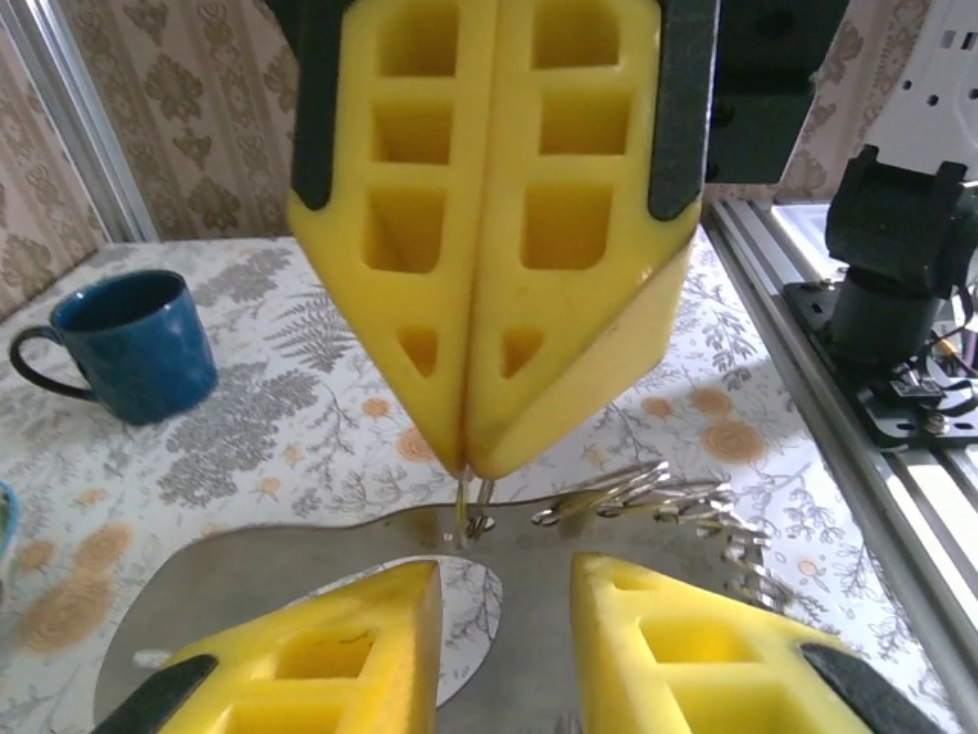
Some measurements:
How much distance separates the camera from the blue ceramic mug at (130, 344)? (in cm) 39 centimetres, roughly.
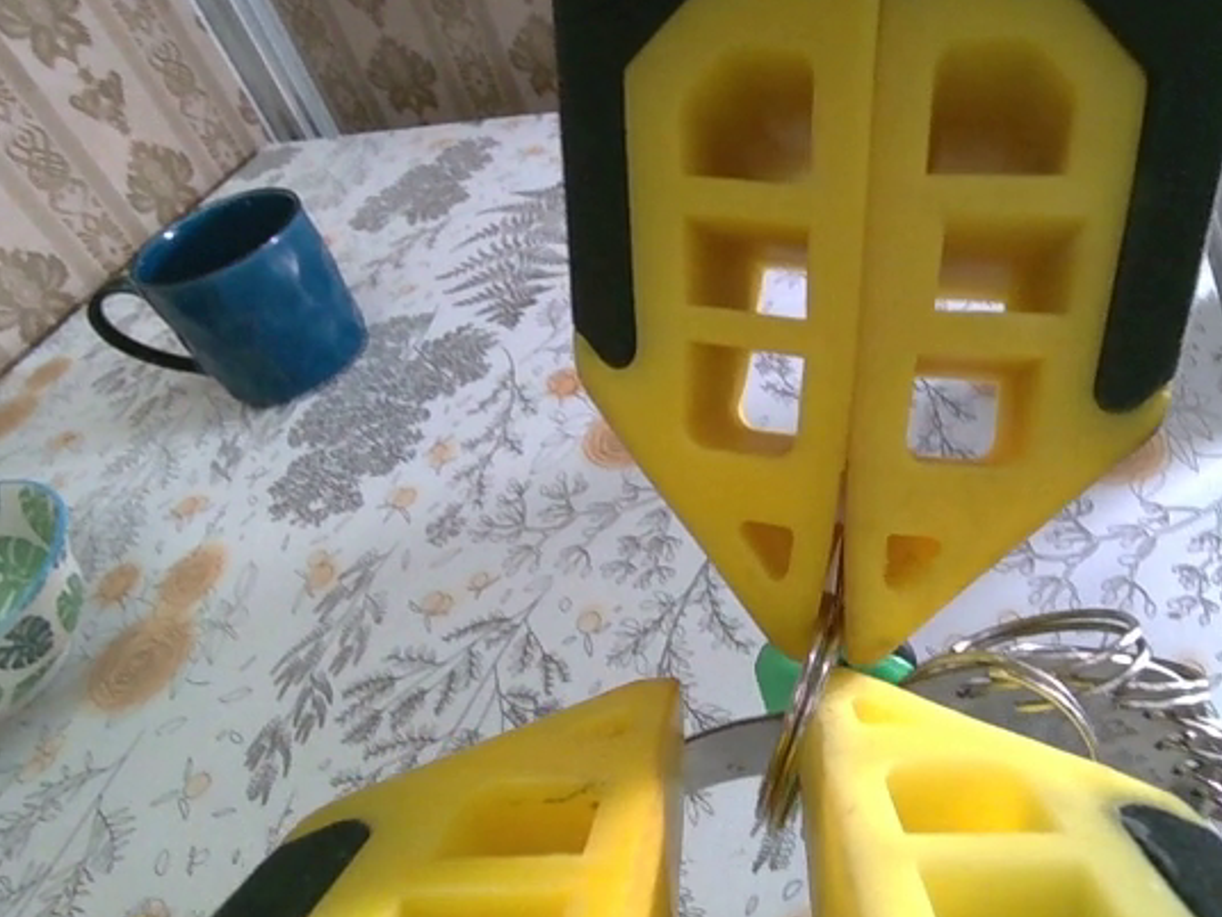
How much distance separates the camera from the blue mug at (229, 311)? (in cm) 43 centimetres, roughly.
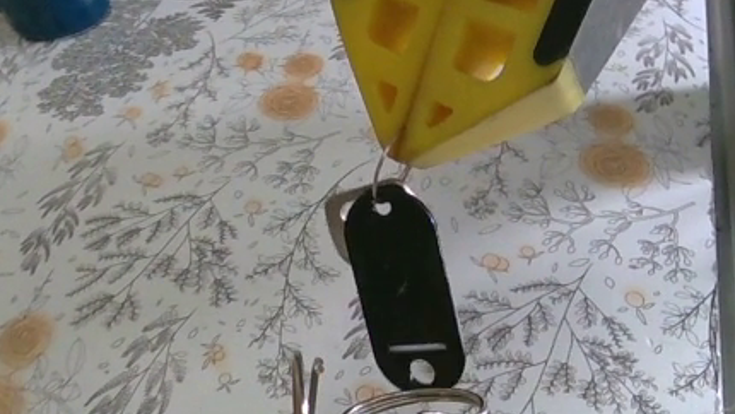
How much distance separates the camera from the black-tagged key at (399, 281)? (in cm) 15 centimetres, roughly.
